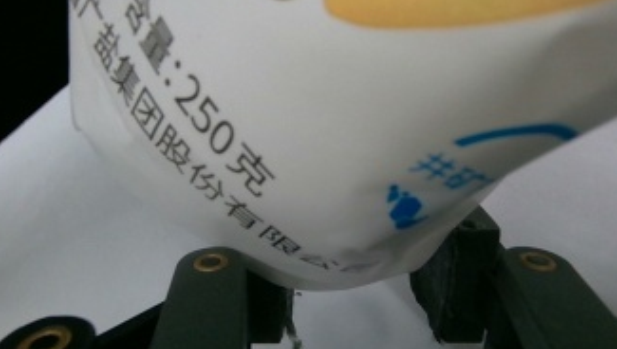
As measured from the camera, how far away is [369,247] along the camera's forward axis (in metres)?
0.059

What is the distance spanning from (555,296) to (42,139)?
348 mm

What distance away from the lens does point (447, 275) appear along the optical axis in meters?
0.075

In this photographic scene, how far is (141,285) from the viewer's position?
0.542 ft

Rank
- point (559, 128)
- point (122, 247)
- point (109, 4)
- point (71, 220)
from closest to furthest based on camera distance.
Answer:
1. point (559, 128)
2. point (109, 4)
3. point (122, 247)
4. point (71, 220)

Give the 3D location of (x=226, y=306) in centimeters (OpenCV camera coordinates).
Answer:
(-1.2, 2.0, 6.3)

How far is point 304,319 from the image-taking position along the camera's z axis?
122 mm

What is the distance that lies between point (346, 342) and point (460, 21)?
96mm

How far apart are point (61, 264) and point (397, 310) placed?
169 millimetres

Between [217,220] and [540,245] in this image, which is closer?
[217,220]

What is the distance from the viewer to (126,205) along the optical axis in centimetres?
20.4

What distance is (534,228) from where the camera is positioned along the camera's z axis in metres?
0.107

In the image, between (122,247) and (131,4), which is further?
(122,247)

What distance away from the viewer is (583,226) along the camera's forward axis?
0.101 metres

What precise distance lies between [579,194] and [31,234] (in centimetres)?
26.1

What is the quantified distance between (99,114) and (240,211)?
0.109ft

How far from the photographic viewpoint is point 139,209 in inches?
7.78

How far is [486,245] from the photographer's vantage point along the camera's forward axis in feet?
0.234

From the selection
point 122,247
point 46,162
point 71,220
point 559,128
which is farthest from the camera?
point 46,162

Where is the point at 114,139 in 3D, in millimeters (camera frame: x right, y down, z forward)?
(-35, -6, 74)

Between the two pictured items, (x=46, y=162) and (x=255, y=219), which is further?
(x=46, y=162)

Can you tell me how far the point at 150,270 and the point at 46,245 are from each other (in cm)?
8.9

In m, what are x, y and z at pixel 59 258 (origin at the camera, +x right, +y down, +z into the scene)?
(-0.122, 0.042, 0.204)
